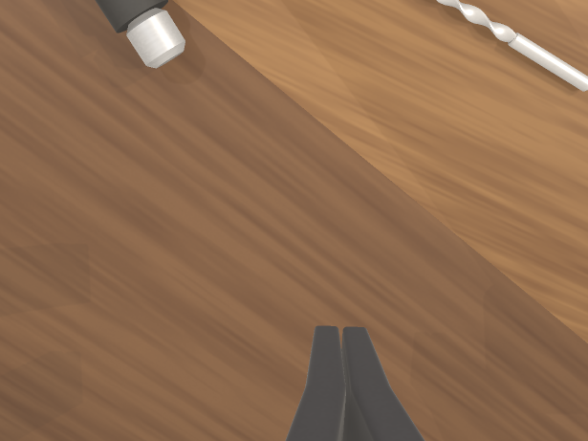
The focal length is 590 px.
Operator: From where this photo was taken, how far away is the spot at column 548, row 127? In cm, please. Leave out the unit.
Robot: 19.1
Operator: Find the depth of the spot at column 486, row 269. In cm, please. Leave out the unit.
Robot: 20.7
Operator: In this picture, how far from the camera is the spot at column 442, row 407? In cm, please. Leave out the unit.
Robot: 22.5
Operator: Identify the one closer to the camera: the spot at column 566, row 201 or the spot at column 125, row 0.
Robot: spot at column 125, row 0
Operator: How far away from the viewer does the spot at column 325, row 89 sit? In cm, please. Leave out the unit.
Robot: 18.7
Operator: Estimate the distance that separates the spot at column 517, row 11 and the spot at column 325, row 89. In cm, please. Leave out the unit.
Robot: 6.3
